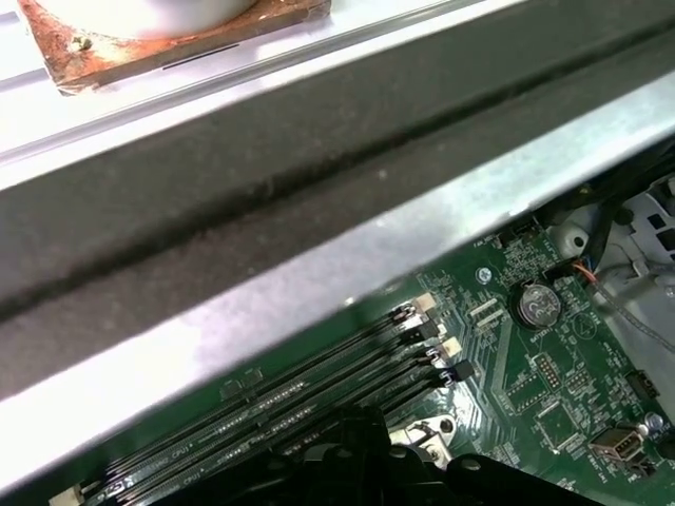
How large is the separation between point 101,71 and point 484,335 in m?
0.229

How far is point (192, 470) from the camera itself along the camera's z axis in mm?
156

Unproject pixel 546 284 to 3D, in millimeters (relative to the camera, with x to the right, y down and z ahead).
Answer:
(98, 12, 195)

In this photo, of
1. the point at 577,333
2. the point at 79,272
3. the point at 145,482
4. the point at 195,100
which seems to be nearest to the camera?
the point at 79,272

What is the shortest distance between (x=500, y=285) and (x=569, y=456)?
7.9cm

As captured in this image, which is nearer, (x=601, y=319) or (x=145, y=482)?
(x=145, y=482)

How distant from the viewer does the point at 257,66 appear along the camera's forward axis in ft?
0.771

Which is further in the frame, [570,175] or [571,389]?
[571,389]

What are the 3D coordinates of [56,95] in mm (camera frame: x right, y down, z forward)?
(-145, -84, 212)

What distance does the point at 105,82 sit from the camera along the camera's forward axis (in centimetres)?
21.6

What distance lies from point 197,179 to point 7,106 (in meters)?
0.245

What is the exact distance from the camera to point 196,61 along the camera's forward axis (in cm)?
22.9

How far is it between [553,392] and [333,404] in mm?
100

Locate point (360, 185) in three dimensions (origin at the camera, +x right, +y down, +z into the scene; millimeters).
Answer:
(2, -6, 34)

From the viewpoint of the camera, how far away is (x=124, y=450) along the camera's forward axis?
15.5cm

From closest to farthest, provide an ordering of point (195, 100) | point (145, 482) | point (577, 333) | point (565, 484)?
point (145, 482)
point (565, 484)
point (577, 333)
point (195, 100)

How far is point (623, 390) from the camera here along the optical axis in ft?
0.628

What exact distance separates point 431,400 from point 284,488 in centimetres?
10.7

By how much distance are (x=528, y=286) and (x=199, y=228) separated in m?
0.190

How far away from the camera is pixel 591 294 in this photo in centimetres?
21.5

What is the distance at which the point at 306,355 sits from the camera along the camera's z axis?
174 millimetres

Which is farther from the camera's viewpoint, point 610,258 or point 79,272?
point 610,258

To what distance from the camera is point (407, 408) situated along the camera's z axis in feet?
0.571
